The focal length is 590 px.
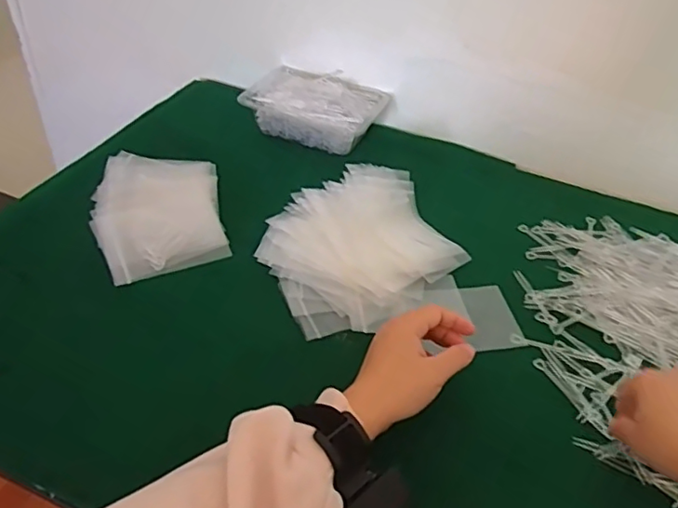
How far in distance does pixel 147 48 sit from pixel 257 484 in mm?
884

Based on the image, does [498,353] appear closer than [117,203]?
Yes

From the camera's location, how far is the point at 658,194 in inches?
30.16

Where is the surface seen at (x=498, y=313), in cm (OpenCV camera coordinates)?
(15.9, 5.9, 58.5)

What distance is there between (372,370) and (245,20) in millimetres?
796

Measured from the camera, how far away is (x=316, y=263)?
1.960ft

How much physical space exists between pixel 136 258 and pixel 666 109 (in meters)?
0.677

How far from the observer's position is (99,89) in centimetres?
104.3

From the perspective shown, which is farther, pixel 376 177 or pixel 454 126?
pixel 454 126

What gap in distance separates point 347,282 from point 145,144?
335 millimetres

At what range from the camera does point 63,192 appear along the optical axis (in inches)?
25.23

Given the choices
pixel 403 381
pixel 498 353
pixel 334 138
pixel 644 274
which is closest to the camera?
pixel 403 381

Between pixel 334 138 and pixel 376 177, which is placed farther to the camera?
pixel 334 138

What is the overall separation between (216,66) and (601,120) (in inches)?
26.57

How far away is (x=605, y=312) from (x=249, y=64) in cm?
78.7

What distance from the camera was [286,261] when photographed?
0.601 metres

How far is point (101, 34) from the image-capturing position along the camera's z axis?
1001 mm

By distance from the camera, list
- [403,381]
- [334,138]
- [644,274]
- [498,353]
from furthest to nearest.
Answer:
[334,138]
[644,274]
[498,353]
[403,381]

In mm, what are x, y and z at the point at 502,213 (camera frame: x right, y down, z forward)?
(199, -49, 713)

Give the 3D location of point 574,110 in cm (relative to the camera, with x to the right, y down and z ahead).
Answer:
(32.2, -19.7, 80.2)

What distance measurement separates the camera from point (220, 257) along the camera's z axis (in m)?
0.611

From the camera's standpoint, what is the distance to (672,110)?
75.6 cm

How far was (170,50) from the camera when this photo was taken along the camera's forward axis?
104.7cm
